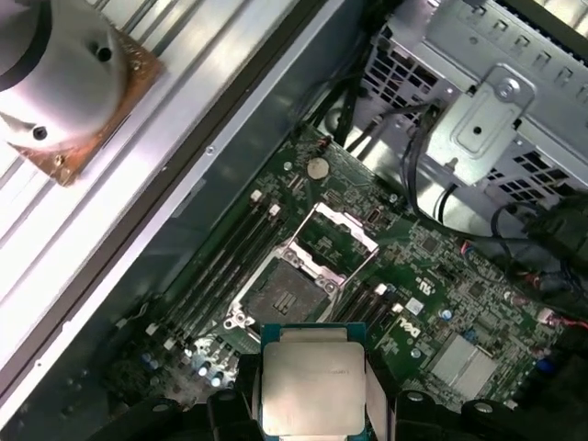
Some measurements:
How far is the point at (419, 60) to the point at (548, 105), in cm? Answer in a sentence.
The point at (548, 105) lies at a distance from the point at (419, 60) of about 9.6 cm.
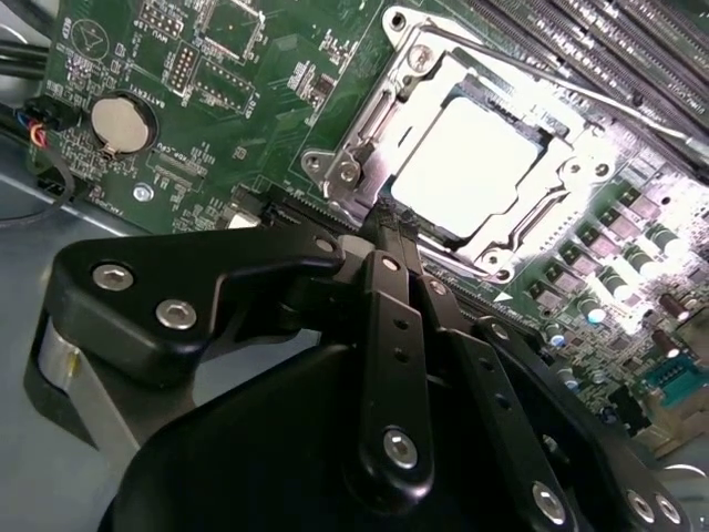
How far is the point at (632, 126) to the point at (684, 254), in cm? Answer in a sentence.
The point at (684, 254) lies at a distance from the point at (632, 126) of about 6.6 cm.
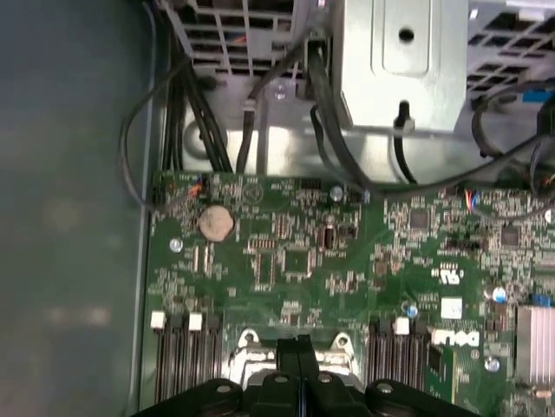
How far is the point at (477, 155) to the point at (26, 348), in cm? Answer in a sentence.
The point at (26, 348) lies at a distance from the point at (477, 155) of about 25.6 cm.
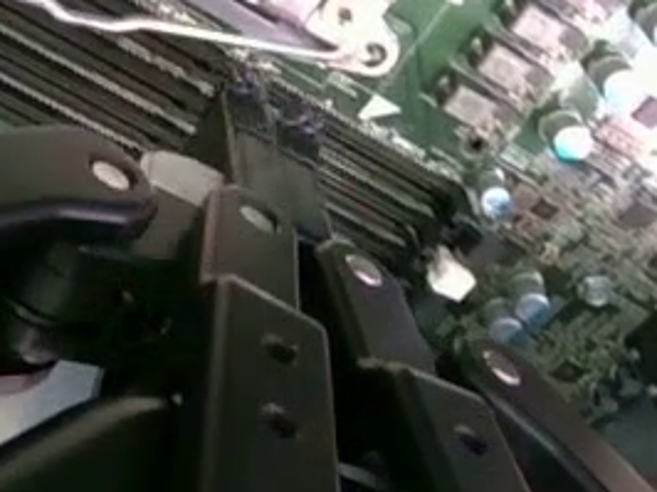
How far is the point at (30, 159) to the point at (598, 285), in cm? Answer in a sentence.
The point at (598, 285) lies at a distance from the point at (30, 159) of about 17.2 cm.
